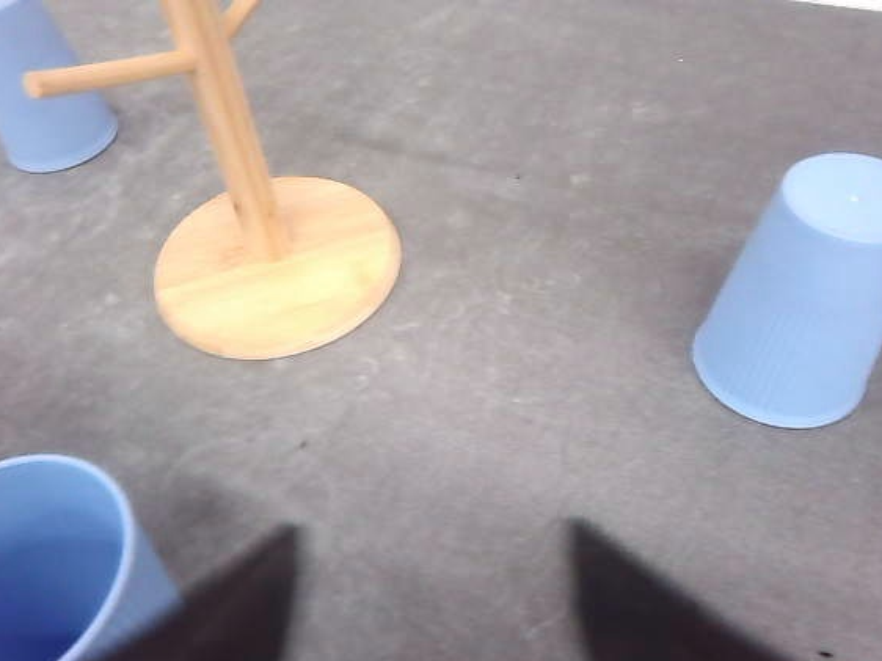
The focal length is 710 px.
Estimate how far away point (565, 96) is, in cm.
53.6
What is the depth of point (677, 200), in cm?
45.6
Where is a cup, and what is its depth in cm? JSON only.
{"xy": [790, 338], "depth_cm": 31.6}
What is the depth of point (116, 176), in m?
0.517
